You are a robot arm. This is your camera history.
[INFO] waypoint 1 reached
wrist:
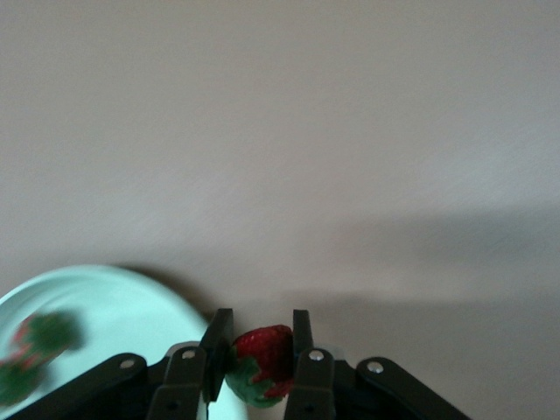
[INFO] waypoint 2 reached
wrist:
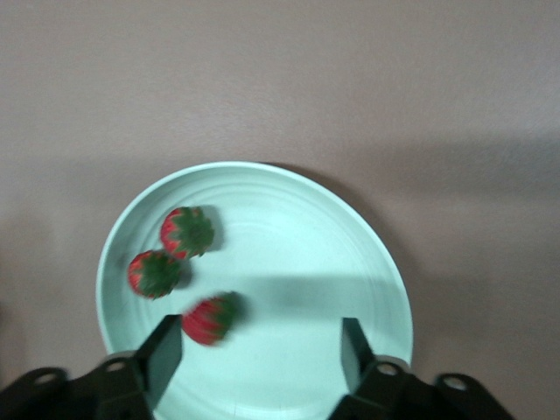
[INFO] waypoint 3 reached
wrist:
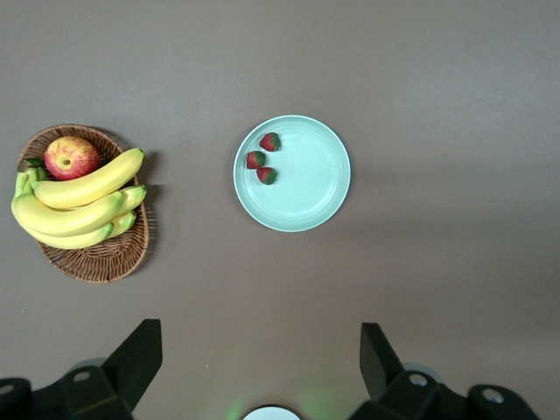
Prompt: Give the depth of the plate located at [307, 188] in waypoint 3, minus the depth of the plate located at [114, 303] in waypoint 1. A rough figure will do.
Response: 15in

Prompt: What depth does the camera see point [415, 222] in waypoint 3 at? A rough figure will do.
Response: ~24in

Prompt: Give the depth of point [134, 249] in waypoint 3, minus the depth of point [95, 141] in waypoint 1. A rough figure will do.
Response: 15in

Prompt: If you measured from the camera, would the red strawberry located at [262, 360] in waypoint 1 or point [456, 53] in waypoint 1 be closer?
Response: the red strawberry located at [262, 360] in waypoint 1

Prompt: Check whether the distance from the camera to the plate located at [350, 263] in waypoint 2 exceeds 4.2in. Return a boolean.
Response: true

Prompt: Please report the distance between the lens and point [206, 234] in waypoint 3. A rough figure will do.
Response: ~25in

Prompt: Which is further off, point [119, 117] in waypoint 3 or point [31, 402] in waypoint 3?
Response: point [119, 117] in waypoint 3

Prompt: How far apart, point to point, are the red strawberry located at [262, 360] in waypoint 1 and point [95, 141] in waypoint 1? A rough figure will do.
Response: ~8in

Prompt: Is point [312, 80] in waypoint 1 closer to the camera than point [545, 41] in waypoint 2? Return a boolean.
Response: false

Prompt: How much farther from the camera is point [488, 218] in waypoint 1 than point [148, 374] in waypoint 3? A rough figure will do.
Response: 3in

